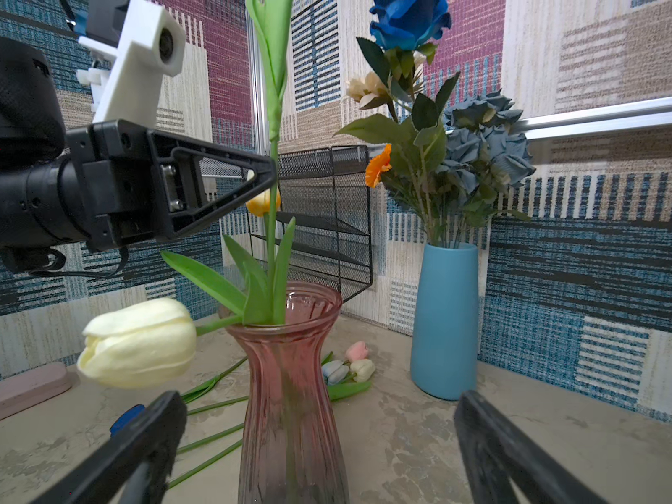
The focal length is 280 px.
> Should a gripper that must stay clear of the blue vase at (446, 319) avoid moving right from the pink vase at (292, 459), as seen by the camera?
yes
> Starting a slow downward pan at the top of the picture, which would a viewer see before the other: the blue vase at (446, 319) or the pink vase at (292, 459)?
the blue vase
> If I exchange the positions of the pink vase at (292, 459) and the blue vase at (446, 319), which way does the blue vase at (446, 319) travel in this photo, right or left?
left
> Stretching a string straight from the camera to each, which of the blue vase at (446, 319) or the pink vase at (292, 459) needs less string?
the pink vase
